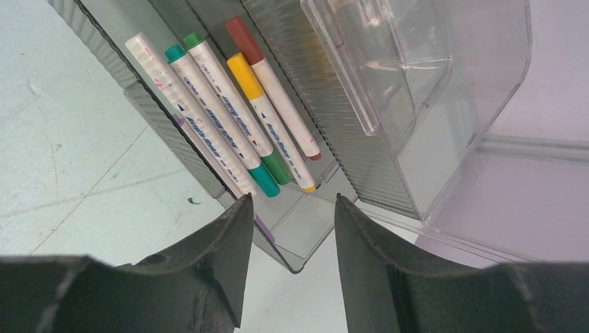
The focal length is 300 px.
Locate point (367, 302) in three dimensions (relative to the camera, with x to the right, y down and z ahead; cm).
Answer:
(1.9, 3.7, 8.2)

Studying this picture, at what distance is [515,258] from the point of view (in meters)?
0.461

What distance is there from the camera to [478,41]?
0.822 feet

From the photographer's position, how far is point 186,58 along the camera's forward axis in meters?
0.172

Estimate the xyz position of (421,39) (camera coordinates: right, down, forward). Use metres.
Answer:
(0.109, -0.110, 0.259)

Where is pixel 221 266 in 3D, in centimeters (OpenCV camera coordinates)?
(-2.0, 2.7, 8.1)

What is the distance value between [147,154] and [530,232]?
0.556m

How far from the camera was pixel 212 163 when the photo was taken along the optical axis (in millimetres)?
199

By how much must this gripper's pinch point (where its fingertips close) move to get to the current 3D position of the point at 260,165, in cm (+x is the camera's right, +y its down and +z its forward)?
(-2.5, -1.8, 6.8)

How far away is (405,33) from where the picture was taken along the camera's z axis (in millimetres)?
249

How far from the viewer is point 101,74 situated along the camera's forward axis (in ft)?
0.677

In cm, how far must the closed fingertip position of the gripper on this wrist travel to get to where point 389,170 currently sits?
6.2

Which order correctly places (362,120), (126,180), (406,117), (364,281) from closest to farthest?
(364,281) < (362,120) < (126,180) < (406,117)

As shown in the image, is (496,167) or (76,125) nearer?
(76,125)

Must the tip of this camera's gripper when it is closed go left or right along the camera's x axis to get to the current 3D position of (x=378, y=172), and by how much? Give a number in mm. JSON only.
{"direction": "right", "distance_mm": 51}

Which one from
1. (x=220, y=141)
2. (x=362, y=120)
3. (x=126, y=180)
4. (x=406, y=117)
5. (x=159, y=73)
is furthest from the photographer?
(x=406, y=117)

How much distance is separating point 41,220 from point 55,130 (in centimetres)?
6.2

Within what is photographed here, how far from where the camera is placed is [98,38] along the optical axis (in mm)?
125

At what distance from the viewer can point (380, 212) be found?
22.4cm

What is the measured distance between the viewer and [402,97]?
0.254 metres

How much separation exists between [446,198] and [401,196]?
0.461m

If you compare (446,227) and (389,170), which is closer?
(389,170)

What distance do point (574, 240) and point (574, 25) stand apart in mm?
300

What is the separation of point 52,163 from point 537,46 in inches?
22.93

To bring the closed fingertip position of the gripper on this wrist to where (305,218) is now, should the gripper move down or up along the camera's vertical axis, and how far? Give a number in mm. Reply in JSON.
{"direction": "down", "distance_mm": 26}

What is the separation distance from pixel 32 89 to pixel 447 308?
0.246m

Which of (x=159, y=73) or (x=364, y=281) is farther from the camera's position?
(x=159, y=73)
